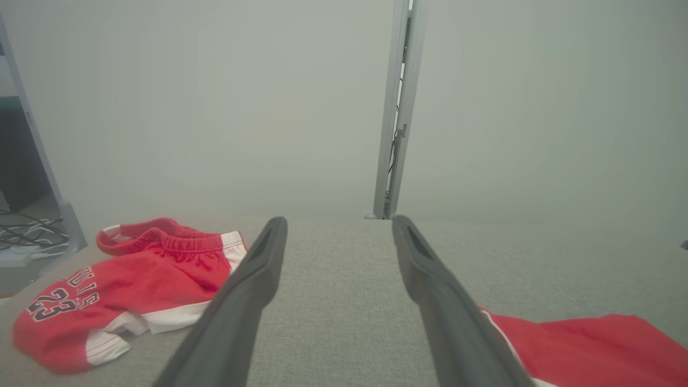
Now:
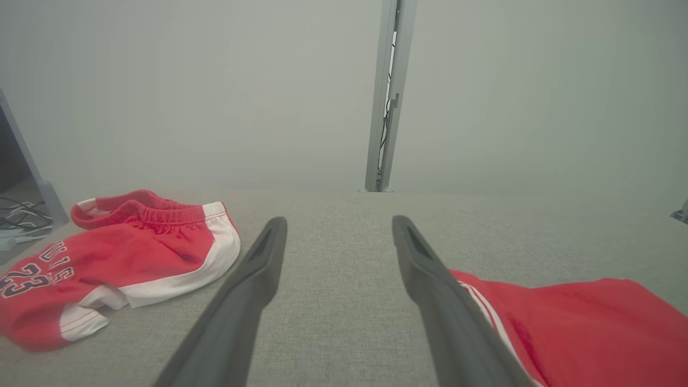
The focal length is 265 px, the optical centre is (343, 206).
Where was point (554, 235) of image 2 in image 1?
[561, 267]
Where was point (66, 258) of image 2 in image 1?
[93, 284]
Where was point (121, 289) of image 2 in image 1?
[144, 316]
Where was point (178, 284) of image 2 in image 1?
[197, 312]
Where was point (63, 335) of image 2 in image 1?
[88, 359]
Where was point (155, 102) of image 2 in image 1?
[175, 129]
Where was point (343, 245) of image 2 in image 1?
[353, 275]
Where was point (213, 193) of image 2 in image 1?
[226, 219]
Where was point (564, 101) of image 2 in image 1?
[568, 131]
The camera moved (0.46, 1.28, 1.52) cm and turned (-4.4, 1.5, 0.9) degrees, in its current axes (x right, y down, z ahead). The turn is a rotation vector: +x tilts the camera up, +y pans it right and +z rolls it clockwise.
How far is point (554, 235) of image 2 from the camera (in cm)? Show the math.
In image 1: (561, 267)
Lens distortion: too large to triangulate
Estimated depth: about 34.4 cm
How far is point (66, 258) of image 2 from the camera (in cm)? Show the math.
In image 1: (93, 284)
Lens distortion: too large to triangulate
Estimated depth: about 21.7 cm
